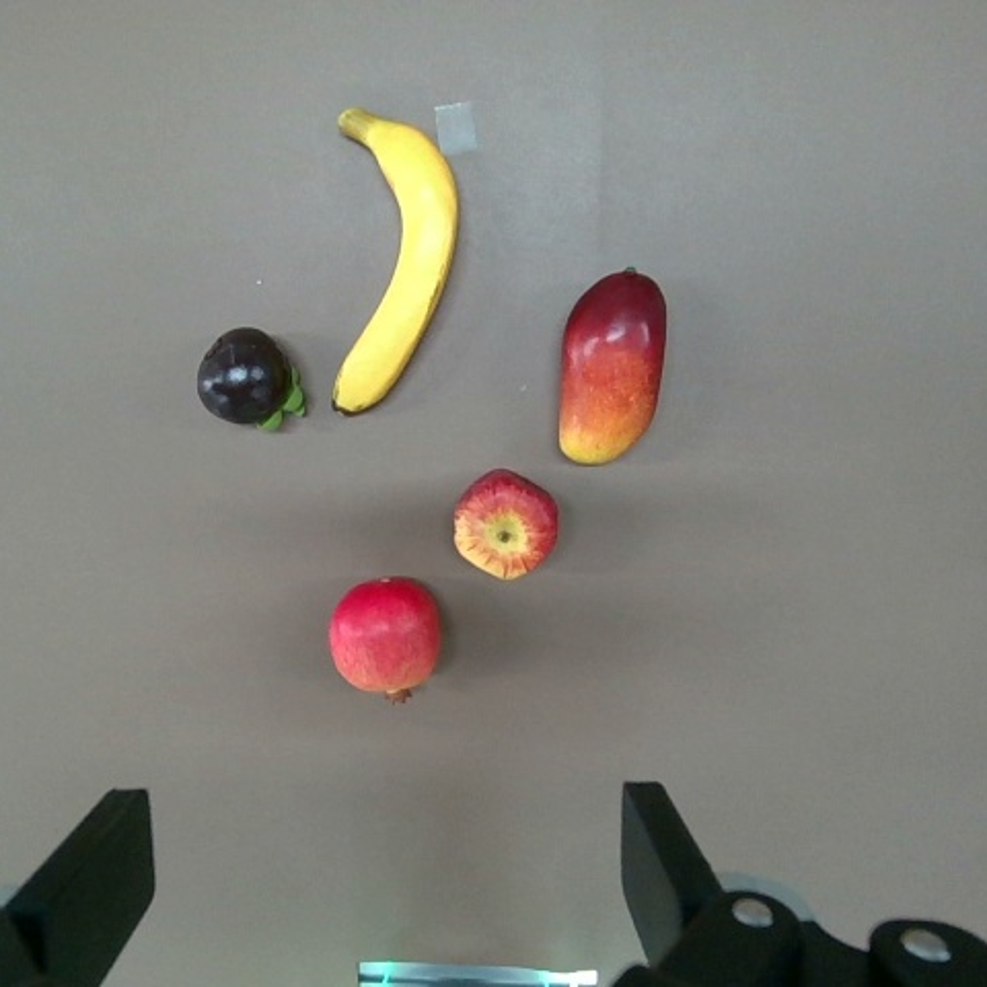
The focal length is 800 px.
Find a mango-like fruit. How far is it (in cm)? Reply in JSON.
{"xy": [611, 371], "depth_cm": 48.1}
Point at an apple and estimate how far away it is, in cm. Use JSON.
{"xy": [506, 519], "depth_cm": 50.9}
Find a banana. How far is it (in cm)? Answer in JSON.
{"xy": [416, 169], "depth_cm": 48.8}
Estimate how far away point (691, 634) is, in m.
0.572
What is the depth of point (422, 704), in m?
0.603
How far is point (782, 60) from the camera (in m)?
0.481
